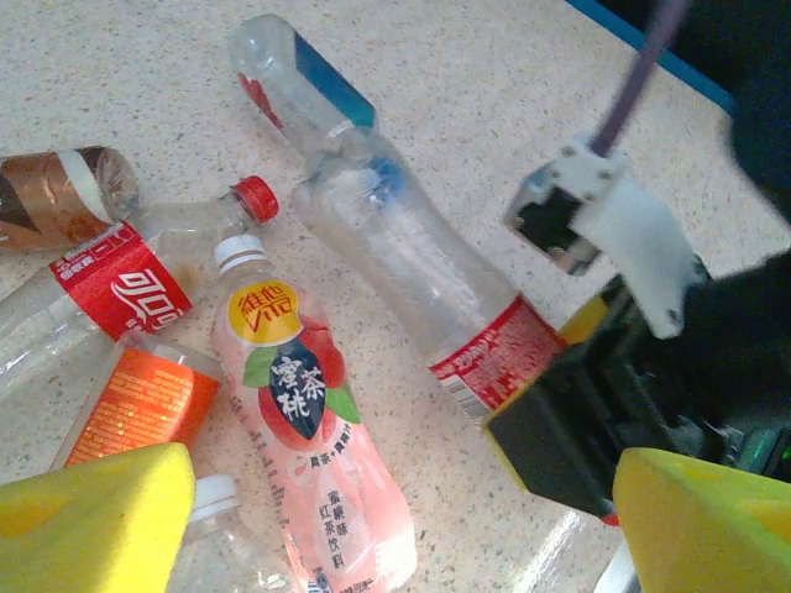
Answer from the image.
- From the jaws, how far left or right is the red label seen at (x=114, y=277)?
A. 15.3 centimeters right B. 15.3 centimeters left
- B. 15.3 centimeters left
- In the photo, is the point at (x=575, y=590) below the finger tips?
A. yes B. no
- A. yes
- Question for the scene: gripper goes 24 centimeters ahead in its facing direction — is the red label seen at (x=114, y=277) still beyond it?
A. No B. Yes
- A. No
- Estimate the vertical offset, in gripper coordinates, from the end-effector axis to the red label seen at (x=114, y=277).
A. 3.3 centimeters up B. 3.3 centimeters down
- B. 3.3 centimeters down
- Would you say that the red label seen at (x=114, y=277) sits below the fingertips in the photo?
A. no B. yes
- A. no
